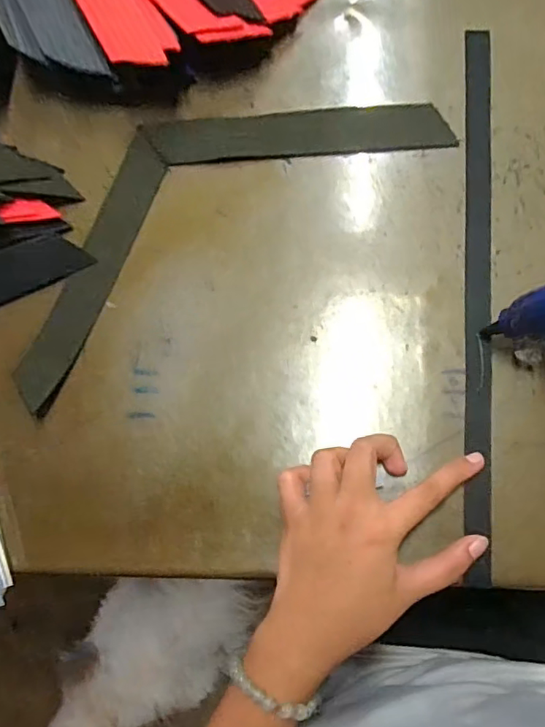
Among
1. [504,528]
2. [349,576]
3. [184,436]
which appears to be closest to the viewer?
[349,576]

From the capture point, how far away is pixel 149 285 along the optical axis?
384 millimetres

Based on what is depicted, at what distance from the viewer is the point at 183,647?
83.7cm

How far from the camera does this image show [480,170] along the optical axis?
1.227ft

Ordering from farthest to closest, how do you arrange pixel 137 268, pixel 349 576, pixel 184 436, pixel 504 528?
pixel 137 268
pixel 184 436
pixel 504 528
pixel 349 576

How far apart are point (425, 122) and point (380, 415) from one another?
203 millimetres

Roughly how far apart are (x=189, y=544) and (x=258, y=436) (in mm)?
81

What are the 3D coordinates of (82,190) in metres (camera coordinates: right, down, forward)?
(-0.131, -0.114, 0.410)

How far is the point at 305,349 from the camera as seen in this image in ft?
1.167

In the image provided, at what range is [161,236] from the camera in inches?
15.38

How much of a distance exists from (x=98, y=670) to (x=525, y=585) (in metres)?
0.827

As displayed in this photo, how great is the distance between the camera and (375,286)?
363mm

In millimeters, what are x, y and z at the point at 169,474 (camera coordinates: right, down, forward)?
(-65, 74, 342)

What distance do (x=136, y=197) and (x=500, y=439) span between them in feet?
0.975

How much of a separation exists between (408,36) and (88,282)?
279mm

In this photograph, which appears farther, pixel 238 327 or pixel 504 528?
pixel 238 327

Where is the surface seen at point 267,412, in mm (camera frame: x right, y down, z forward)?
(-2, 35, 347)

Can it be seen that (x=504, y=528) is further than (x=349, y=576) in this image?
Yes

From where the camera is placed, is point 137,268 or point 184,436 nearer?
point 184,436

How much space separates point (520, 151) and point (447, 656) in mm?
377

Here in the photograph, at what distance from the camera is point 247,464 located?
1.110 feet

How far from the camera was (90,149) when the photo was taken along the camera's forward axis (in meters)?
0.418

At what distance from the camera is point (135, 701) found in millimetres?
827
